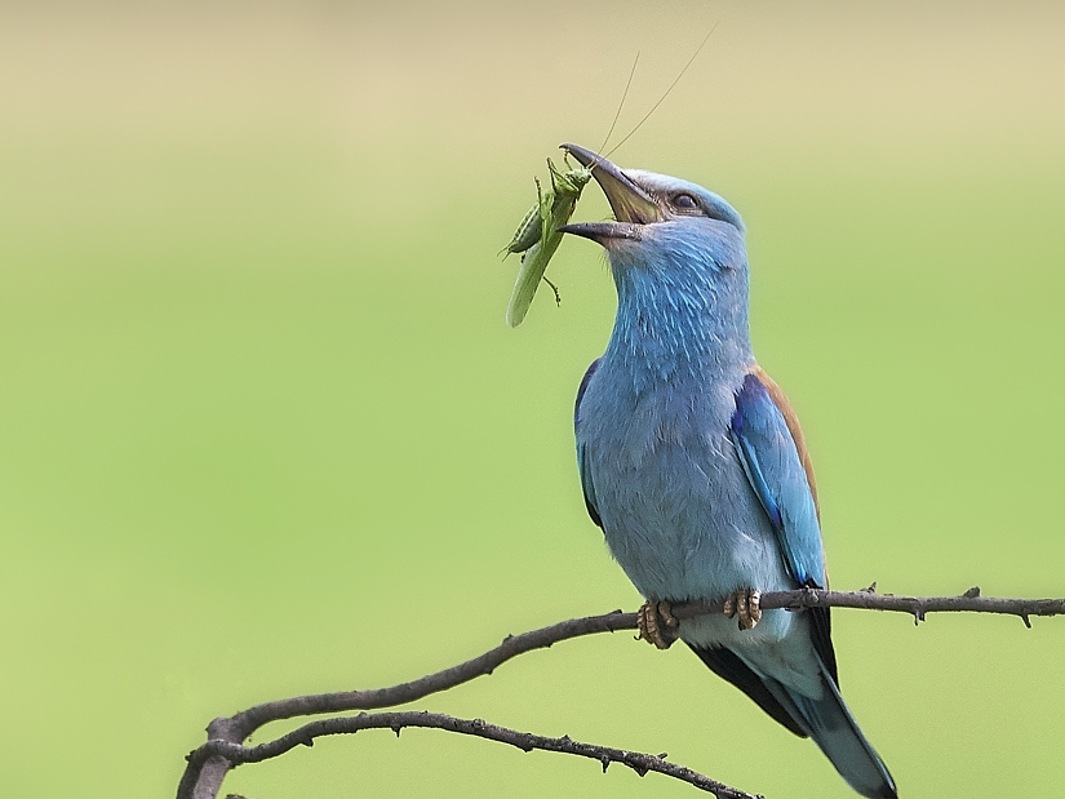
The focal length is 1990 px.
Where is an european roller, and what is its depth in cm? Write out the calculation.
Position in the image: (708, 464)
Edge pixels: (604, 159), (862, 794)
Apparent span = sqrt((862 - 604)^2 + (794 - 159)^2) = 685 px
Actual span: about 28.7 cm
Depth = focal length * actual span / apparent span = 1990 * 28.7 / 685 = 83.4 cm
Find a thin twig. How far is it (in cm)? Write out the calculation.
Position in the image: (486, 733)
Edge pixels: (203, 745), (760, 795)
Apparent span = sqrt((760 - 203)^2 + (795 - 745)^2) = 559 px
Actual span: about 20.6 cm
Depth = focal length * actual span / apparent span = 1990 * 20.6 / 559 = 73.3 cm
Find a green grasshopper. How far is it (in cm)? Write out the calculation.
Position in the image: (563, 209)
Edge pixels: (509, 323), (715, 23)
Apparent span = sqrt((715 - 509)^2 + (323 - 23)^2) = 364 px
Actual span: about 15.4 cm
Depth = focal length * actual span / apparent span = 1990 * 15.4 / 364 = 84.2 cm
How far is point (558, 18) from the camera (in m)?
1.066
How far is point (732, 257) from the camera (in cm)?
83.6
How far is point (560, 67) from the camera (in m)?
1.027
